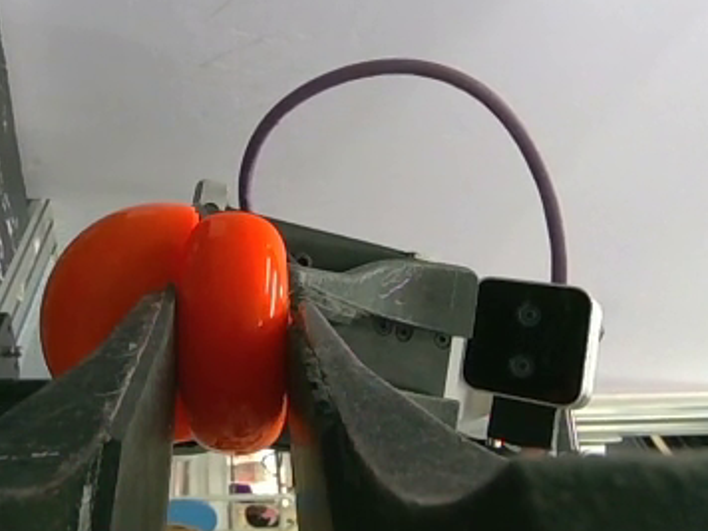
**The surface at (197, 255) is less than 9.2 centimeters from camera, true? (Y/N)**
N

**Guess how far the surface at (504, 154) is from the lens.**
About 81.1 centimeters

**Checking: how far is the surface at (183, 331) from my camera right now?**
About 13.4 centimeters

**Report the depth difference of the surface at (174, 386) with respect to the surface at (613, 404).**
About -85.2 centimeters

